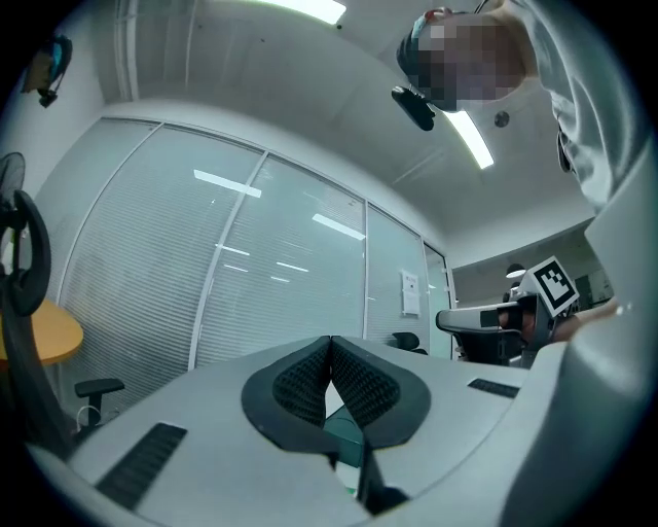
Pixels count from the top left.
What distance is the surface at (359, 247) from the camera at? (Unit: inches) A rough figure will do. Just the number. 56
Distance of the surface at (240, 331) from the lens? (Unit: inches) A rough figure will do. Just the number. 31
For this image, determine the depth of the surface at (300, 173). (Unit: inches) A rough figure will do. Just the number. 52
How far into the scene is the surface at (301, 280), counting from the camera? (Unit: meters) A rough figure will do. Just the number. 1.06
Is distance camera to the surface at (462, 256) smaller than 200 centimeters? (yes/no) no
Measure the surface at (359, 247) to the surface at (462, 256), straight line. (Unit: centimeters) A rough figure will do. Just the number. 254
